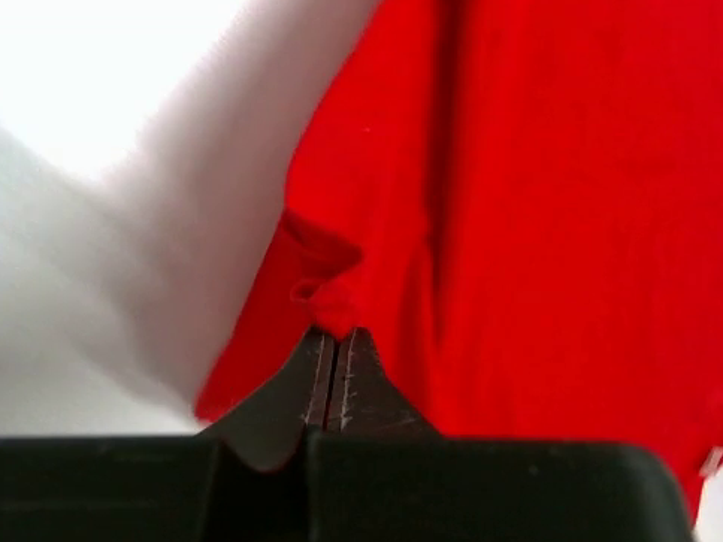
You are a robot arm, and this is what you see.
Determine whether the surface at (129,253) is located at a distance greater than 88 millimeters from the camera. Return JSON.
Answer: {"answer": true}
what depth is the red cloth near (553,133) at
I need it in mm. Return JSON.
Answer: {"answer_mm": 284}
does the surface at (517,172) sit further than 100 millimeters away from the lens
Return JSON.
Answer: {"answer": true}
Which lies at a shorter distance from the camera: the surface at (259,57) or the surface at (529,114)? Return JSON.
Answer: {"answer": "surface at (259,57)"}
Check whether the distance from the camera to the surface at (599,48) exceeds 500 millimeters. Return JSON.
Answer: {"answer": false}
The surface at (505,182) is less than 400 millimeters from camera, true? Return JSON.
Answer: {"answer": true}
